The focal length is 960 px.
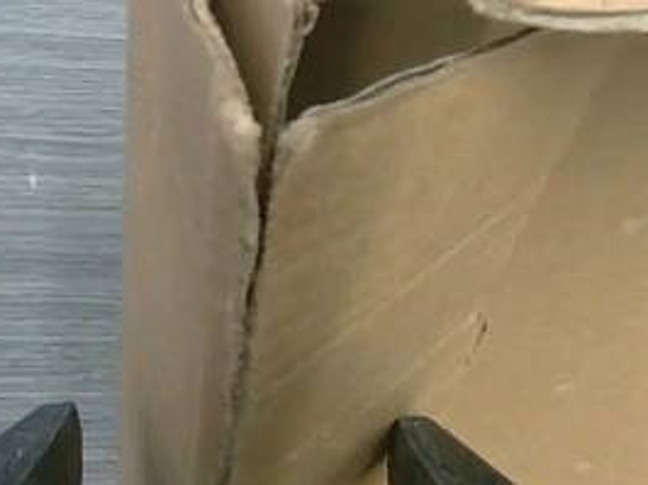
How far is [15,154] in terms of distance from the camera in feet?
0.902

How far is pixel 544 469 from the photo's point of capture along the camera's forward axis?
0.221 metres

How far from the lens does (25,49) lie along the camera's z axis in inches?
11.46

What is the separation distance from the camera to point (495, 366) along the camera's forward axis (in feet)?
0.637

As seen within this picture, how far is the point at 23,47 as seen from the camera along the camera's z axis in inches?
11.47

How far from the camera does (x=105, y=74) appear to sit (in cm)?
29.4
